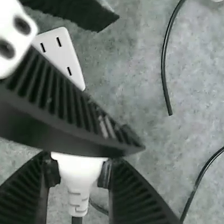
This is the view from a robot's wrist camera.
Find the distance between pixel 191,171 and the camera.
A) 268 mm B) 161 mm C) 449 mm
A

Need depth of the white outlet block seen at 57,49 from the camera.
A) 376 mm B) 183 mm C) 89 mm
B

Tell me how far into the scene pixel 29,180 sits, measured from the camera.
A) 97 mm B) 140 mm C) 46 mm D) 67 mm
A

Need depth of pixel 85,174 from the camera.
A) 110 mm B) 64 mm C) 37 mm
A

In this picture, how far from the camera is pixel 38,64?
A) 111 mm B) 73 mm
B

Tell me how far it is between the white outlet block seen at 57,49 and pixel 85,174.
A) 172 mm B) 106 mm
B

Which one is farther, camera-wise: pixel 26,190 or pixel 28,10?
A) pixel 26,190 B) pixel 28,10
B

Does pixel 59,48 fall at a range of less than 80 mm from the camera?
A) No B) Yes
A

